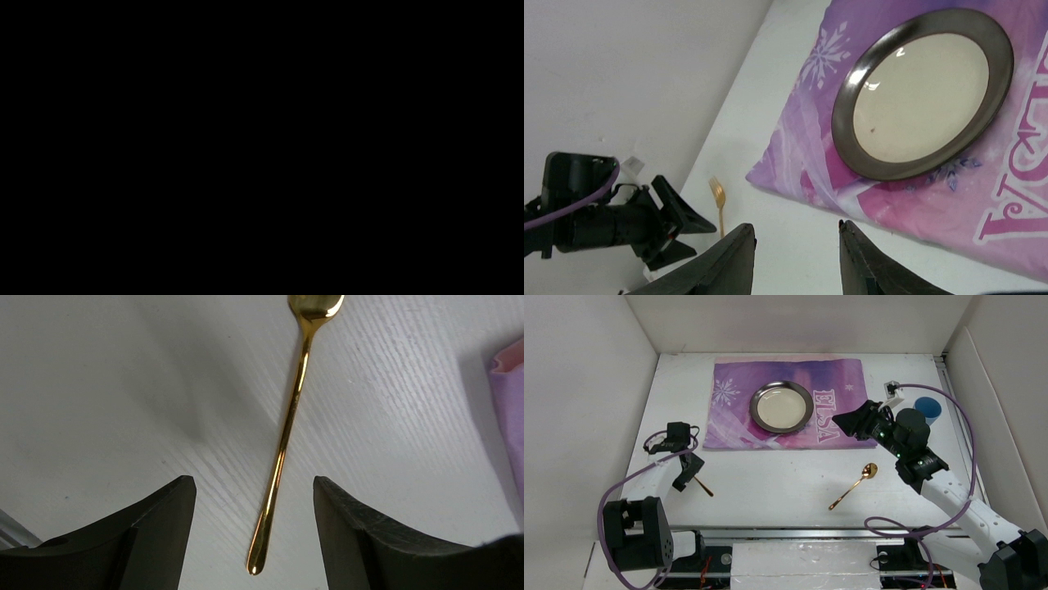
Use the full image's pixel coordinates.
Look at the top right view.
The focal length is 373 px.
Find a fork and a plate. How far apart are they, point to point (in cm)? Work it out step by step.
Fork: at (718, 202), depth ≈ 66.1 cm
Plate: at (926, 94), depth ≈ 43.3 cm
Difference across the image ≈ 32.9 cm
Depth difference = 66.1 - 43.3 = 22.8 cm
Total distance = √(difference across the image² + depth difference²) = √(32.9² + 22.8²) = 40.0 cm
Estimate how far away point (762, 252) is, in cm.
53.8
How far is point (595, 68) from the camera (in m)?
0.667
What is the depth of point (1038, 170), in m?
0.323
